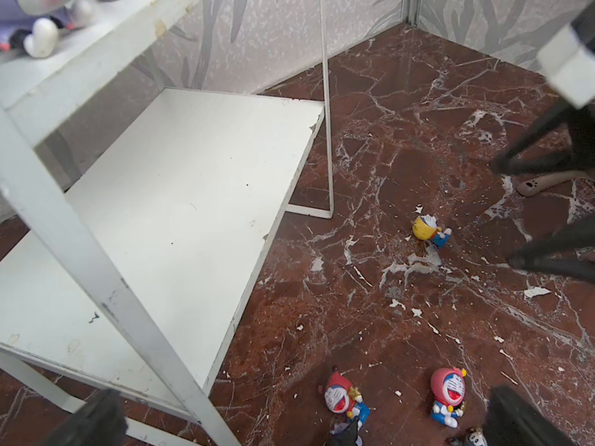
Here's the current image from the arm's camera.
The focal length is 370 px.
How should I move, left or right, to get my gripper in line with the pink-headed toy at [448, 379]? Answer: Right
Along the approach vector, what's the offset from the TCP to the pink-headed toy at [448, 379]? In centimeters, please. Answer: 16.4 cm
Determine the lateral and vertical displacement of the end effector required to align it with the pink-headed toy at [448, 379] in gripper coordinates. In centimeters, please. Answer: Right 13.0 cm, down 19.5 cm
